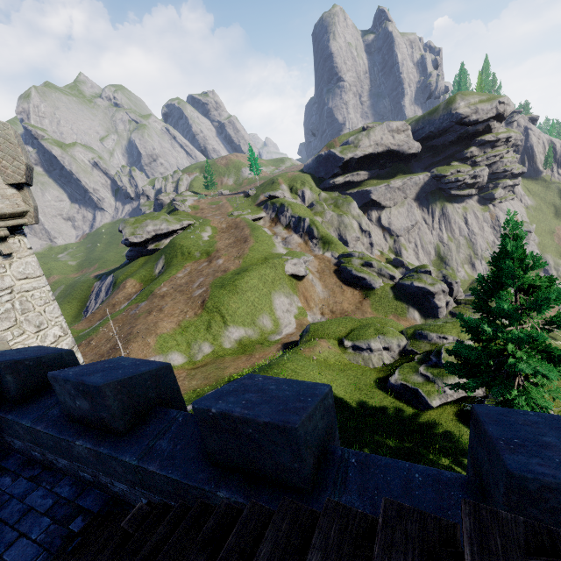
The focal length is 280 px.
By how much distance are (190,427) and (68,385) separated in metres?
2.01

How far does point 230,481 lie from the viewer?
11.0ft

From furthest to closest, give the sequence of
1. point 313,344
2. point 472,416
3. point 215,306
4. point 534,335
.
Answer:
point 215,306, point 313,344, point 534,335, point 472,416

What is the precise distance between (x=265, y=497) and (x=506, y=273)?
41.1 feet

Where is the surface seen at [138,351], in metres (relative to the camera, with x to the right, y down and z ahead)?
(-14.00, 6.94, 27.58)

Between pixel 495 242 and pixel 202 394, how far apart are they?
246 feet

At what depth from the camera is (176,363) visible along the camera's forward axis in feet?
89.8

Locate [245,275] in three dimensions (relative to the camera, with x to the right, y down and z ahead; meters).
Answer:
(-4.27, -0.59, 34.56)

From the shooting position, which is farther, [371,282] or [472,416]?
[371,282]

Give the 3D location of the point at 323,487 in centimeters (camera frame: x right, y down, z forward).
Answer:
(48, 229, 309)

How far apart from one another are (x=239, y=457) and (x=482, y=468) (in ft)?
8.33

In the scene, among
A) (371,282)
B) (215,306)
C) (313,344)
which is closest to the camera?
(313,344)

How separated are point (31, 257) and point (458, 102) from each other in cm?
8199

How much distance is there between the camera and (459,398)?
18.3 m

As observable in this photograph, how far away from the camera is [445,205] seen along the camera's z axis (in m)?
67.7

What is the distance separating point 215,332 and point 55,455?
85.2ft

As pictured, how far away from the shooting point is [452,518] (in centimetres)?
264

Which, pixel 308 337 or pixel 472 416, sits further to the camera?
pixel 308 337

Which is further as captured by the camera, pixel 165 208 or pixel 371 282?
pixel 165 208

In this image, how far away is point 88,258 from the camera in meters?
78.3

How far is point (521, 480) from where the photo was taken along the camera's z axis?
6.65 feet

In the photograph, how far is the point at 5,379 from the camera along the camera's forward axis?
5348 millimetres

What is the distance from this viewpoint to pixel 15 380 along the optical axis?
5465 mm
